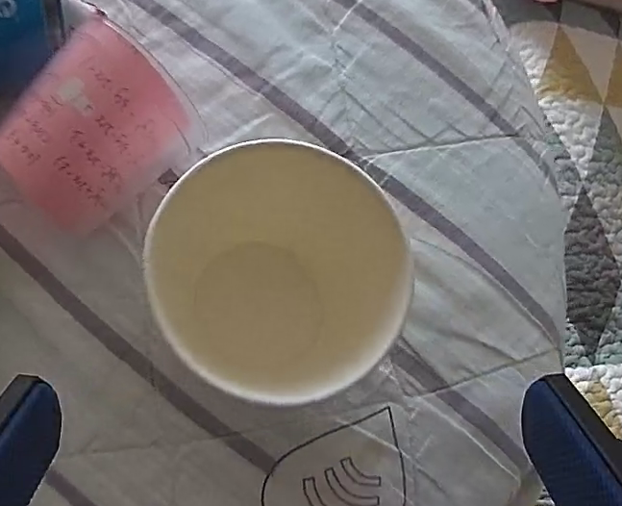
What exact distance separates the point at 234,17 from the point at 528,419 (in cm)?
22.7

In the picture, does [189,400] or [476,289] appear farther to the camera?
[476,289]

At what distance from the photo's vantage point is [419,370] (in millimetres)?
248

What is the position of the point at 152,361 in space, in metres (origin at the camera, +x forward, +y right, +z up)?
(0.229, -0.063, -0.044)

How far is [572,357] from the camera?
0.650 meters

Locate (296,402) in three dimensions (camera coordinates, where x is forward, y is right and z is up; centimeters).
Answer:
(15.3, -0.4, -3.9)

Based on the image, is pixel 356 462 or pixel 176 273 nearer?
pixel 176 273

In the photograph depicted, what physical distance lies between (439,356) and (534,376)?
5.2 cm

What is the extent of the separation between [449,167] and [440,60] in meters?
0.058

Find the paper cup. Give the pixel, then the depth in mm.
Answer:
[279,276], 241 mm

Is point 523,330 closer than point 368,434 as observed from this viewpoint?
No

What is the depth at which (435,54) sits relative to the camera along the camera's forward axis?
0.927ft

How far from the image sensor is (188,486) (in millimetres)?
220

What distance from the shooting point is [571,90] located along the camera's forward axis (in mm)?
706

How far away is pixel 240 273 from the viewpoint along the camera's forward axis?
0.782 ft

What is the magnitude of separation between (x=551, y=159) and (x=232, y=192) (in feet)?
0.658

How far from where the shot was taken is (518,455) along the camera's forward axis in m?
0.255

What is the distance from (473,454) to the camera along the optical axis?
0.803 feet
